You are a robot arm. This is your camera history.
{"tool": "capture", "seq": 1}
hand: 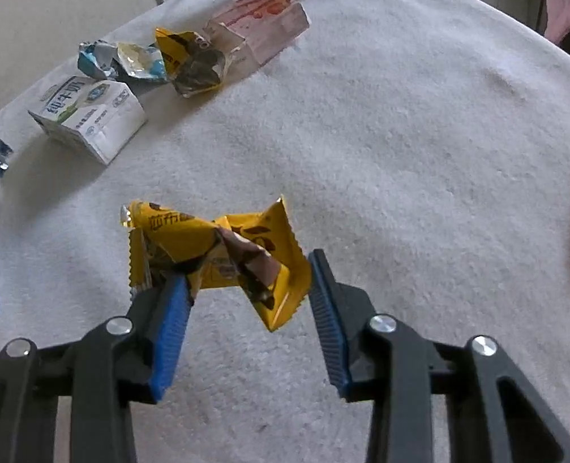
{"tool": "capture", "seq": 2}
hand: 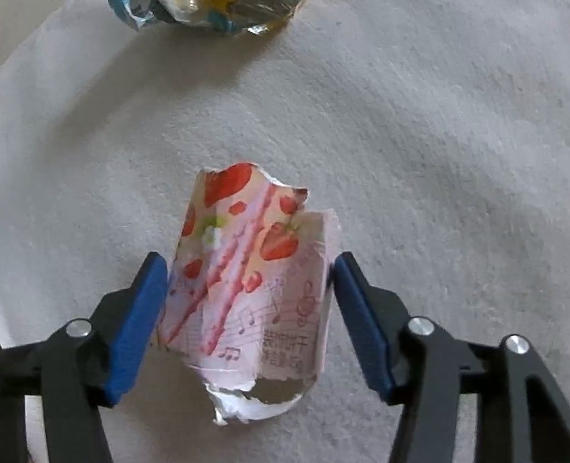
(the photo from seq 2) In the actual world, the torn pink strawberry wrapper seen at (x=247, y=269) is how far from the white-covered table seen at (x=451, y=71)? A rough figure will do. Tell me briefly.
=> Roughly 13 cm in a straight line.
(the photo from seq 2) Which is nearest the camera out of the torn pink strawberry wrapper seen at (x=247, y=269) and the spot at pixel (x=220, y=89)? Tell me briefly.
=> That would be the torn pink strawberry wrapper seen at (x=247, y=269).
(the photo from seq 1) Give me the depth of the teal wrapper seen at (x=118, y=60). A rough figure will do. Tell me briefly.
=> 23 cm.
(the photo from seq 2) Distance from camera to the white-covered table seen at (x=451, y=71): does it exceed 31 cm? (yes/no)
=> no
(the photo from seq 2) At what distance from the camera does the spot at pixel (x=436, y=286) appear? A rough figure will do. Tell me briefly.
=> The spot at pixel (x=436, y=286) sits about 13 cm away.
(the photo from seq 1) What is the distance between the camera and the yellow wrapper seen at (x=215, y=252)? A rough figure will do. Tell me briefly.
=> Roughly 11 cm.
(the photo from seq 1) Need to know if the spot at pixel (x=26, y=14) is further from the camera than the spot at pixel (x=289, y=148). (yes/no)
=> yes
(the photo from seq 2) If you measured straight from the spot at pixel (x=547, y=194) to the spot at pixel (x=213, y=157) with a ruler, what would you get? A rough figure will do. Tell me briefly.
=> Roughly 16 cm in a straight line.
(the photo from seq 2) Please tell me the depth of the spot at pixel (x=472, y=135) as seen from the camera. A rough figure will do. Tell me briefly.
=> The spot at pixel (x=472, y=135) sits about 13 cm away.
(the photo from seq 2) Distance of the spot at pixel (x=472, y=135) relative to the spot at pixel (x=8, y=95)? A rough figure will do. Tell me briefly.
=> About 37 cm.
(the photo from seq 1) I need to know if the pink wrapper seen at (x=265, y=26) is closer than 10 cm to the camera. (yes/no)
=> no
